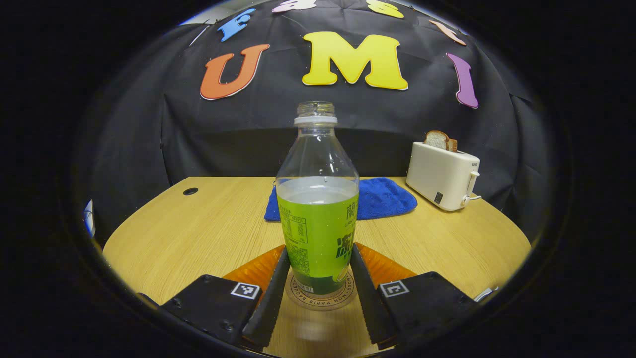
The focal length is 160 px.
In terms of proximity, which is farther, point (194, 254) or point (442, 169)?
point (442, 169)

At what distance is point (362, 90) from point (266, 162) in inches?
16.02

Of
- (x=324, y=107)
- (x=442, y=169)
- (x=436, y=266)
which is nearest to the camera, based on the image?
(x=324, y=107)

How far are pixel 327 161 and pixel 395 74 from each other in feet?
1.75

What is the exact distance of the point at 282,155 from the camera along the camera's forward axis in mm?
494

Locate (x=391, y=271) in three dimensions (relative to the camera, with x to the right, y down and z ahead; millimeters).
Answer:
(49, 68, 84)

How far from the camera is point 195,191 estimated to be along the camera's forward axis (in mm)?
375

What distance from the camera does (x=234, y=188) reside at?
1.342 ft

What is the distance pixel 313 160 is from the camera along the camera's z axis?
0.307 feet

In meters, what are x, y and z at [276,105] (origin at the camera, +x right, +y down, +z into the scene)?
(-0.132, -0.273, 0.426)

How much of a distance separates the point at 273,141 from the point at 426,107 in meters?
0.53

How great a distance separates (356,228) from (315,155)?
0.21 m

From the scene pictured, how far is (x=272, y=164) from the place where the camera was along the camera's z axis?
0.51 metres

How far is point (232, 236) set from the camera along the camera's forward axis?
0.23m

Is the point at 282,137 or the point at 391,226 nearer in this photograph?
the point at 391,226

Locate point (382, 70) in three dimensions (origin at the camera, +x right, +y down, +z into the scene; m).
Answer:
(0.205, -0.408, 0.358)

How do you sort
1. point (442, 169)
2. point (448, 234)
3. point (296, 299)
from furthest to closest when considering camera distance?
point (442, 169)
point (448, 234)
point (296, 299)

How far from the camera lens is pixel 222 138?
465 mm

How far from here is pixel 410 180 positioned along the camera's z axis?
16.49 inches

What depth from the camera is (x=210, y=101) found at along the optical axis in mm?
412

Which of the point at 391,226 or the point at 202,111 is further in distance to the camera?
the point at 202,111

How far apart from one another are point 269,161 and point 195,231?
34.8 cm

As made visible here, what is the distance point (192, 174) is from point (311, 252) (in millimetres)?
701
